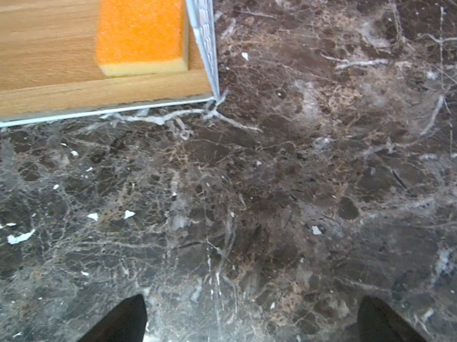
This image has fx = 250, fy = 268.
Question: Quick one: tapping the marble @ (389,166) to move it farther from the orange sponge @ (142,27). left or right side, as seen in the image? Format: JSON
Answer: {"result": "left"}

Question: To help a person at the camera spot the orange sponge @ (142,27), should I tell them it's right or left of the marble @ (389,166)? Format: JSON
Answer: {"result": "left"}

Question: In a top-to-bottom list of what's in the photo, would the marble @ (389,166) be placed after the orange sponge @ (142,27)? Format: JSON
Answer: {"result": "yes"}

